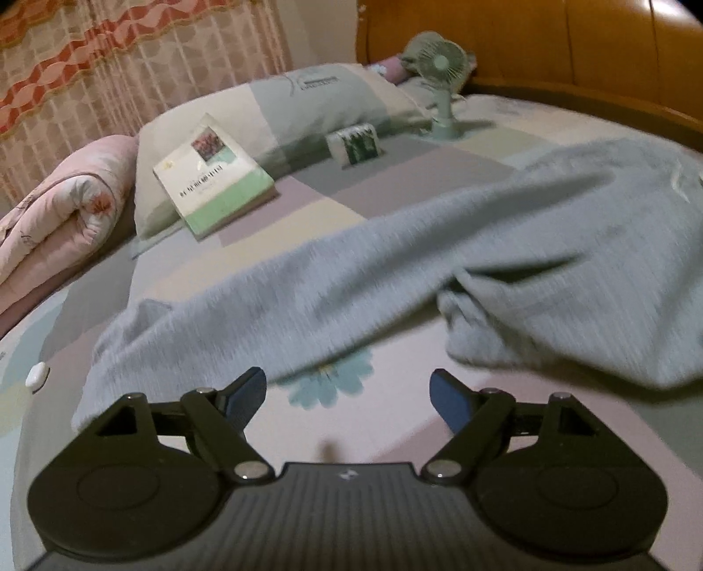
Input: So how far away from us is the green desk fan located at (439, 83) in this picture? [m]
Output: 0.508 m
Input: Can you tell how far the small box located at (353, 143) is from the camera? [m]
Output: 0.519 m
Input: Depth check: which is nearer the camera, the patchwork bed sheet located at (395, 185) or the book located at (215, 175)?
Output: the patchwork bed sheet
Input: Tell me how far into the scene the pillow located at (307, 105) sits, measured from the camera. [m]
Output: 0.579 m
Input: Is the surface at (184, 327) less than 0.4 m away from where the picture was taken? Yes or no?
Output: yes
